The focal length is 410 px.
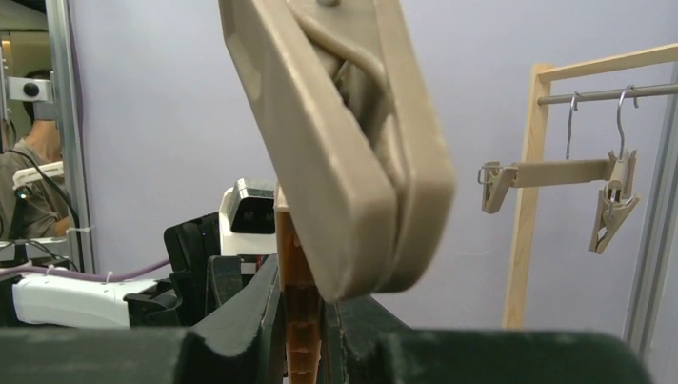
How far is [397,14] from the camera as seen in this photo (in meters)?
0.074

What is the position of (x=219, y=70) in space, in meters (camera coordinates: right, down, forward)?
(-0.202, -0.203, 0.690)

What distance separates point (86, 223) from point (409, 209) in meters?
0.805

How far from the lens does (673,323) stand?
2.398ft

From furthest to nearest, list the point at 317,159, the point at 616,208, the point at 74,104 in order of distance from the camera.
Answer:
the point at 74,104 > the point at 616,208 > the point at 317,159

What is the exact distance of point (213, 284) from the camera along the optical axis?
28.2 cm

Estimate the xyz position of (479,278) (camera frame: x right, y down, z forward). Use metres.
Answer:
(0.258, 0.160, 0.769)

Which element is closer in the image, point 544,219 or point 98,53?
point 98,53

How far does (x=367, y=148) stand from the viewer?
59 millimetres

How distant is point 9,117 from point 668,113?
3.436 ft

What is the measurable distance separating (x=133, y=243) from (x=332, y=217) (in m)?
0.780

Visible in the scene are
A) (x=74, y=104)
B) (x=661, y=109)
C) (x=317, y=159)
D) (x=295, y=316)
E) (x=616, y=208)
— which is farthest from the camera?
(x=661, y=109)

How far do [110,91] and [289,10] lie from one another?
2.416ft

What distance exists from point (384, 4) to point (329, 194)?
0.124ft

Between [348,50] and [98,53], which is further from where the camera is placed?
[98,53]

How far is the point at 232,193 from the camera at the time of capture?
33.5 centimetres

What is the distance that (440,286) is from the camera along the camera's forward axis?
0.769 meters

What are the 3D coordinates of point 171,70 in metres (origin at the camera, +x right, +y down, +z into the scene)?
(-0.283, -0.205, 0.687)

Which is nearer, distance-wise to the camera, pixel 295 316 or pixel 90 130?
pixel 295 316

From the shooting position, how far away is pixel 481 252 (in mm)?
761

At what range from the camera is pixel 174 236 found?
0.383 metres

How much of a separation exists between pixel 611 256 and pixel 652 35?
14.72 inches

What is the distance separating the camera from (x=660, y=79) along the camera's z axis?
27.58 inches
